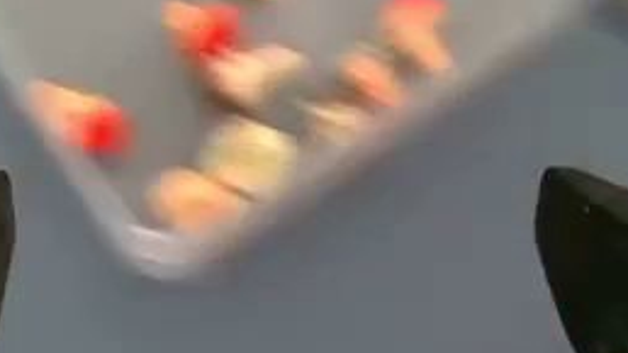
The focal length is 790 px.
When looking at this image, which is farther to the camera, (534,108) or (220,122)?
(534,108)

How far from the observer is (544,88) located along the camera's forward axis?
0.355 m

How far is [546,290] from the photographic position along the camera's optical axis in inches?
12.37

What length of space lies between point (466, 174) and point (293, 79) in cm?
7.9

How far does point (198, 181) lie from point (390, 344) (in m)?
0.089

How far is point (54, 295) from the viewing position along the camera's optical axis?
0.916 feet

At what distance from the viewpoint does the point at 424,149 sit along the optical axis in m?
0.331

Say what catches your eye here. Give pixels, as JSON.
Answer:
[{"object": "clear basket", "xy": [249, 27]}]

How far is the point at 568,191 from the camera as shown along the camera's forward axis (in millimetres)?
110

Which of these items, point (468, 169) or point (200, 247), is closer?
point (200, 247)

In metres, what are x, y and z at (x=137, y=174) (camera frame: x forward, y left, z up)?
(0.302, 0.069, 0.001)

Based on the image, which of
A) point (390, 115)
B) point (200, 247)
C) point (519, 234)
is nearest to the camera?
point (200, 247)

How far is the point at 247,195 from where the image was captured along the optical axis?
29.6 centimetres

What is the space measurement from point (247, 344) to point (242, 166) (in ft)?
0.207

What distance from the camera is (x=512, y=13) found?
1.196 ft

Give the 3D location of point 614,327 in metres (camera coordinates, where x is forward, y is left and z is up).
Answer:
(0.099, -0.034, -0.017)

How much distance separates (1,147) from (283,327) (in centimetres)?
12.9

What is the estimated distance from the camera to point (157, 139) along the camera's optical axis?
0.309 meters
